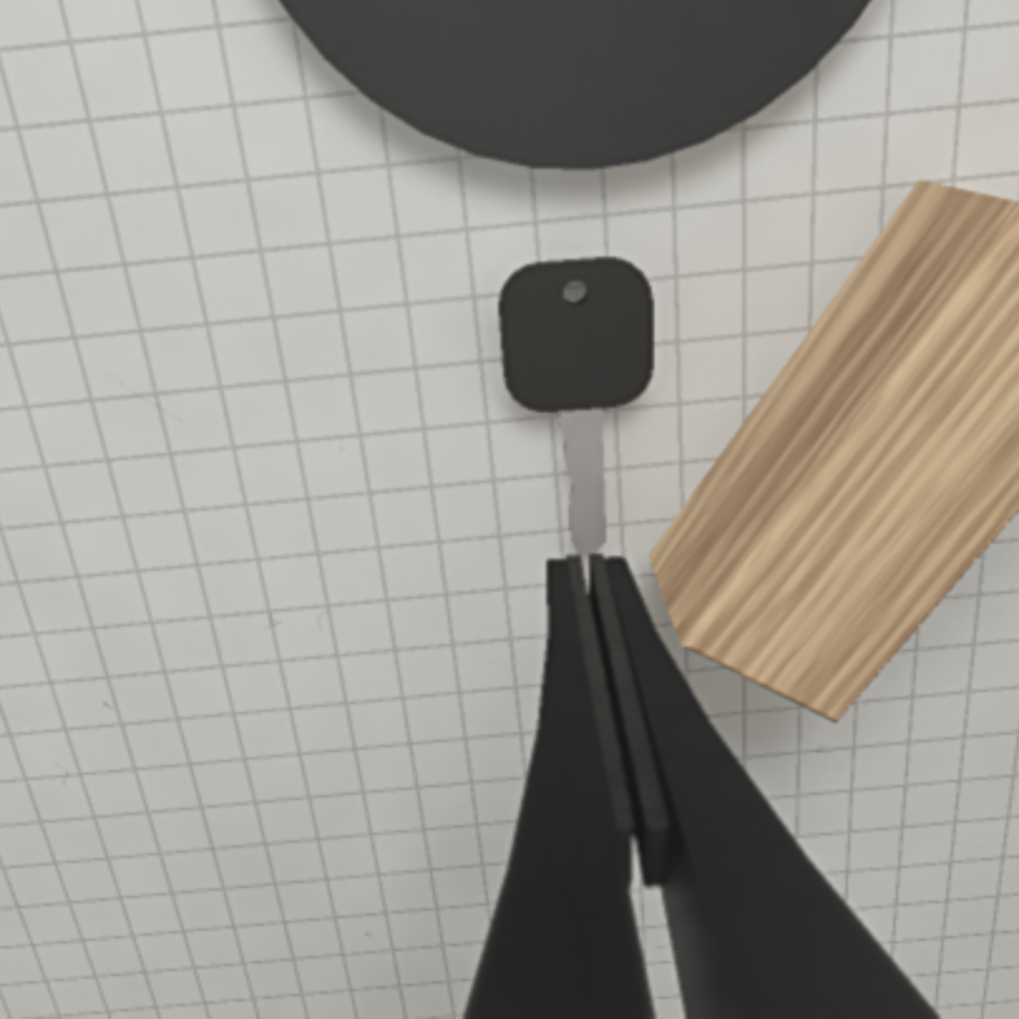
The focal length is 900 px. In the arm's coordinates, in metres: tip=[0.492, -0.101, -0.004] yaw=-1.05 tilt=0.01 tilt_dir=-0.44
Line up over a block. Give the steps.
Block: at (902, 441)
Spot straight below the gripper: (553, 434)
Error right in the image ≈ 0.046 m
Error up in the image ≈ 0.009 m
Image right, in the arm's axes = (cos(yaw), sin(yaw)) = (cos(-1.05), sin(-1.05)) = (0.498, -0.867)
Image up, in the arm's axes = (-sin(yaw), cos(yaw)) = (0.867, 0.498)
Move = error right · image right + error up · image up = 0.046 · (0.498, -0.867) + 0.009 · (0.867, 0.498) = (0.031, -0.035) m
New position = tip + move = (0.492, -0.101) + (0.031, -0.035) = (0.523, -0.136) m
Distance to move = √(0.031² + (-0.035)²) = 0.047 m
Already lined up (within 0.02 m)? 0.047 ≥ 0.02, so no
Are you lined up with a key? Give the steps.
Key: at (579, 363)
Spot straight below the gripper: (553, 434)
Error right in the image ≈ 0.004 m
Error up in the image ≈ 0.014 m
Image right, in the arm's axes = (cos(yaw), sin(yaw)) = (cos(-1.05), sin(-1.05)) = (0.498, -0.867)
Image up, in the arm's axes = (-sin(yaw), cos(yaw)) = (0.867, 0.498)
Move = error right · image right + error up · image up = 0.004 · (0.498, -0.867) + 0.014 · (0.867, 0.498) = (0.014, 0.004) m
New position = tip + move = (0.492, -0.101) + (0.014, 0.004) = (0.506, -0.097) m
Distance to move = √(0.014² + 0.004²) = 0.015 m
Lined up (within 0.02 m)? 0.015 < 0.02, so yes
